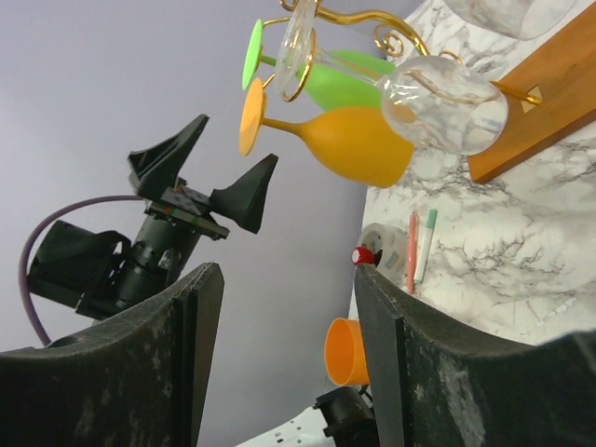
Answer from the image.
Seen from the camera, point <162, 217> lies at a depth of 0.335 m.
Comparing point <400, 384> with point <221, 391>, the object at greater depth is point <221, 391>.
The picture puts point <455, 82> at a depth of 0.277 m.
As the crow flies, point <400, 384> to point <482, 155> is 0.488 m.
